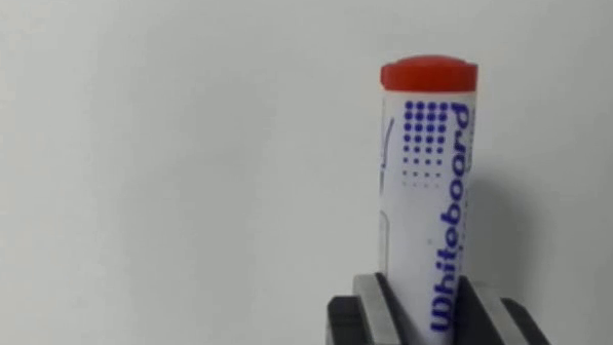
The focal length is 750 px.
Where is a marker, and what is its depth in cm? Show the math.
Location: (429, 99)
Endpoints: (379, 231), (464, 233)
Span in the image = sqrt((464 - 379)^2 + (233 - 231)^2) = 85 px
Physical span: about 1.8 cm
Depth = focal length * physical span / span in the image = 750 * 1.8 / 85 = 15.9 cm
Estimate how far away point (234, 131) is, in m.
0.205
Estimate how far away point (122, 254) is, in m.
0.214
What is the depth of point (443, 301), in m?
0.162
